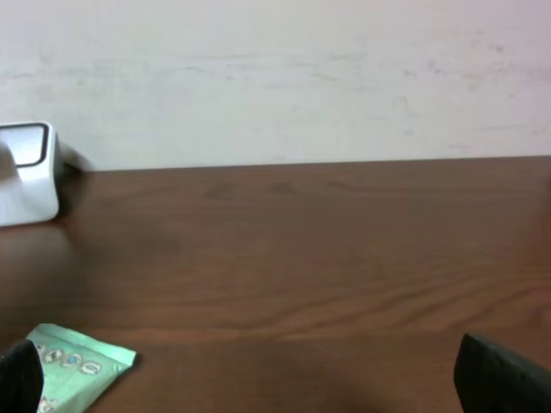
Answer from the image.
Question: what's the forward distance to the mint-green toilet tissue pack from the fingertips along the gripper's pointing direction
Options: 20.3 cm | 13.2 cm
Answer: 13.2 cm

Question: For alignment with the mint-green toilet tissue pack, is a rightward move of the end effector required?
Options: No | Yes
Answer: No

